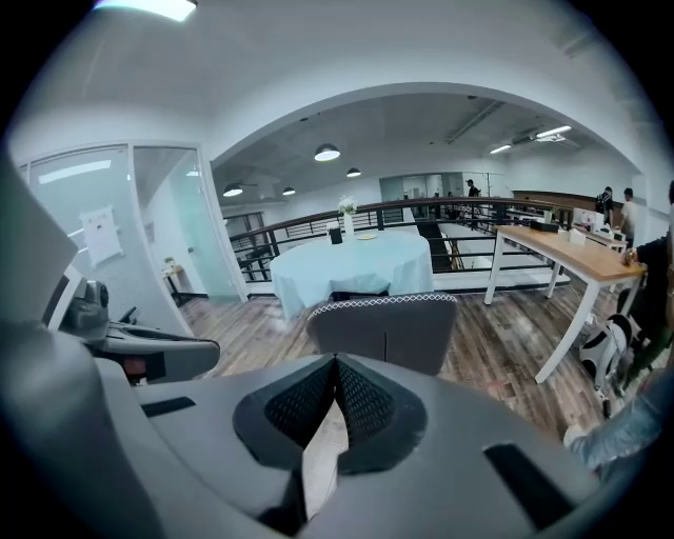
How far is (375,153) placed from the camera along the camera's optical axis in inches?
181.80

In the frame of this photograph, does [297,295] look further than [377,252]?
No

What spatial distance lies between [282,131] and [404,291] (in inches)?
176.20

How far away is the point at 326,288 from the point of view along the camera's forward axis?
592 mm

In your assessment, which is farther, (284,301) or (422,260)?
(284,301)

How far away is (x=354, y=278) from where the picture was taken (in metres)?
0.581

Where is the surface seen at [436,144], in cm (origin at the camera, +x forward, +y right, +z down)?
(400.7, 339.8, -448.2)

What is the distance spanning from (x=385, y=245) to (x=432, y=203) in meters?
1.037

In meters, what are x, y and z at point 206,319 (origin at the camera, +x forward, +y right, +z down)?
(1.859, -1.882, 0.643)

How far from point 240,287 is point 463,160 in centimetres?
747.3

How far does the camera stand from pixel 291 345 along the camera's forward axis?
128.1cm

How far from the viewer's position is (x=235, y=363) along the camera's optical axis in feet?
3.726

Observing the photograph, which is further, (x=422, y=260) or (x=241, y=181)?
(x=241, y=181)

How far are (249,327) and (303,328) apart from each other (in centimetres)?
68.4

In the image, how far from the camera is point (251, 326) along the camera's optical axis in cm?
161.0

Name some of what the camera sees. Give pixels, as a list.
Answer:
- backrest (385, 330)

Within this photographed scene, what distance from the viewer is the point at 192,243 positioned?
1.963m

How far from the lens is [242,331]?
1556 millimetres
